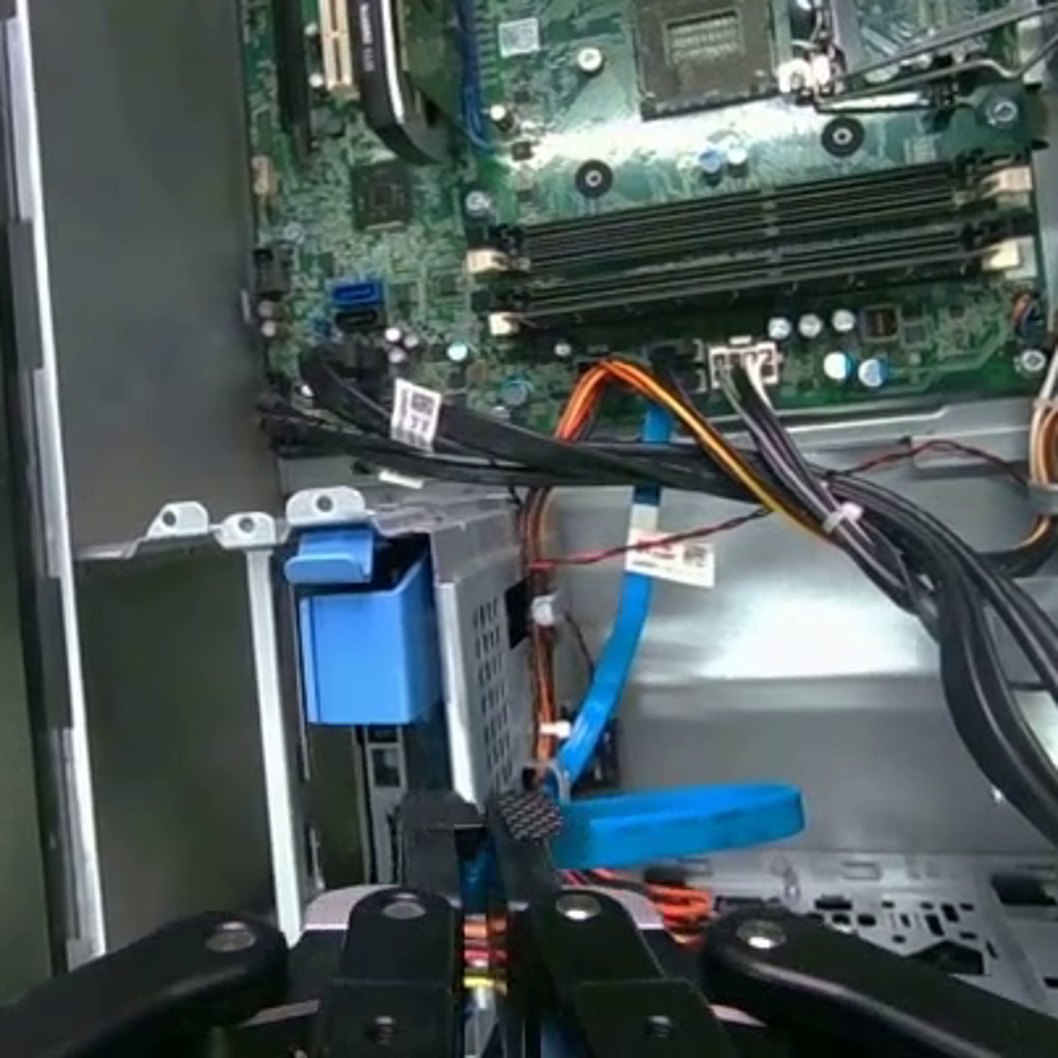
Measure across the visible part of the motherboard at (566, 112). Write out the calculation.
Actual size ≈ 25.2 cm
Opposite edges: (248, 112), (1038, 112)
Size in pixels = 1038 - 248 = 790 px
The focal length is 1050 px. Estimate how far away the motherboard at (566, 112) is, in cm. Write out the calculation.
Distance = focal length × actual size / size in pixels = 1050 × 25.2 / 790 = 33.5 cm
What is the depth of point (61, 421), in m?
0.223
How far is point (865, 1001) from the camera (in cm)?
9.8
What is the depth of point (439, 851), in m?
0.141
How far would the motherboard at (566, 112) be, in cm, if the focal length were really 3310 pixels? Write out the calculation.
Distance = focal length × actual size / size in pixels = 3310 × 25.2 / 790 = 105.6 cm
